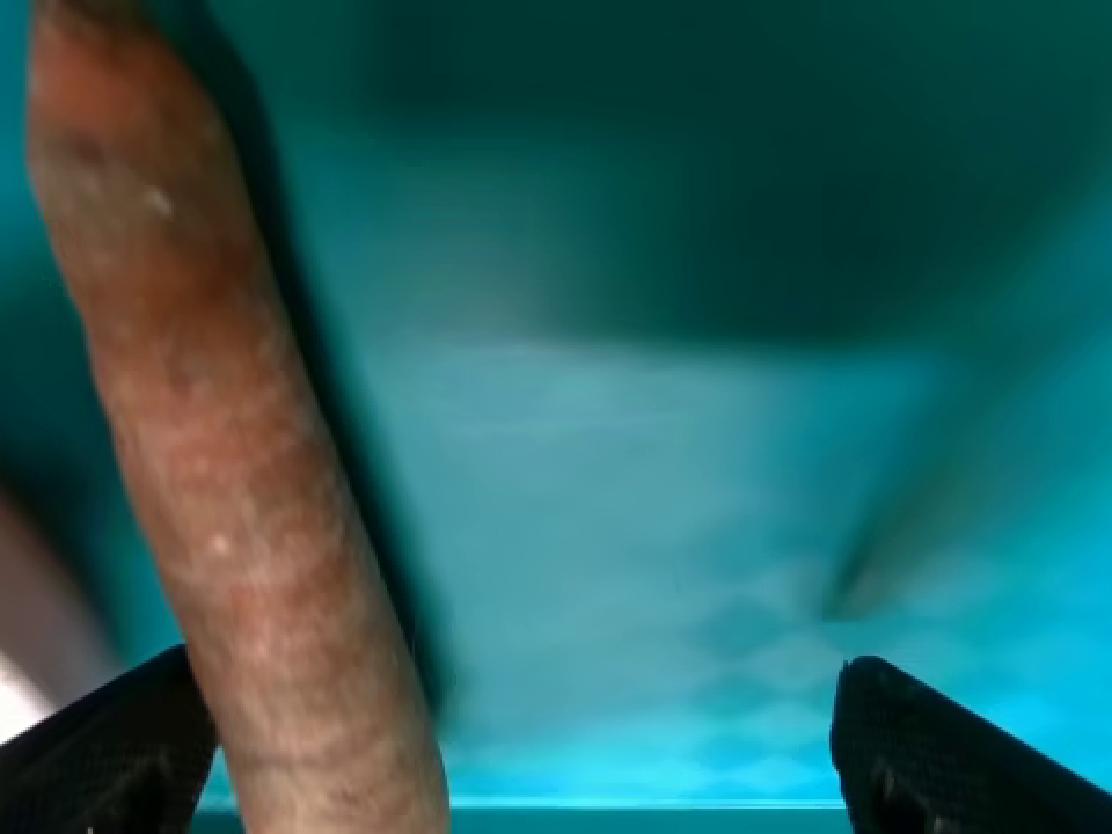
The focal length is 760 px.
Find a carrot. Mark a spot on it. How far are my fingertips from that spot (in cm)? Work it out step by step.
Where the fingertips would meet: at (520, 685), depth ≈ 9.5 cm
Carrot: at (235, 478), depth ≈ 7.3 cm
Forward = object depth - fingertip depth = 7.3 - 9.5 = -2.2 cm
Right of the fingertips ≈ -2.8 cm
Down from the fingertips ≈ -2.8 cm
Total distance = √(forward² + right² + down²) = √((-2.2)² + (-2.8)² + (-2.8)²) = 4.5 cm
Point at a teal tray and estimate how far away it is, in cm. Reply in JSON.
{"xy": [740, 251], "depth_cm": 7.2}
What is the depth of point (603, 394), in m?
0.082
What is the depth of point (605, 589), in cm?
10.2
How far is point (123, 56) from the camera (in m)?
0.059
